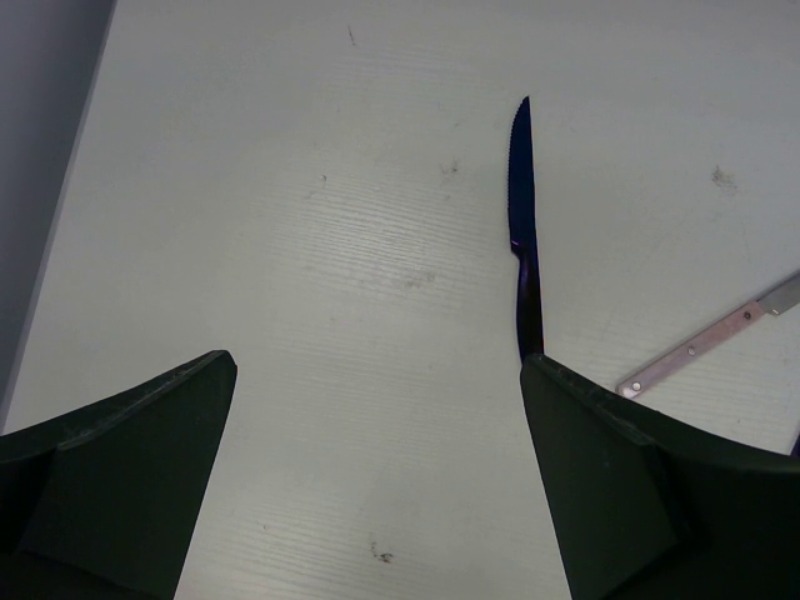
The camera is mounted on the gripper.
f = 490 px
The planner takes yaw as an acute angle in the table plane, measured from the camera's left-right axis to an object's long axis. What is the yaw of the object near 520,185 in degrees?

89

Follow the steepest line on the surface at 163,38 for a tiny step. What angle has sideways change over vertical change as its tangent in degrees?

90

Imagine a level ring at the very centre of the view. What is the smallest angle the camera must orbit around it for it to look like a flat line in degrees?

82

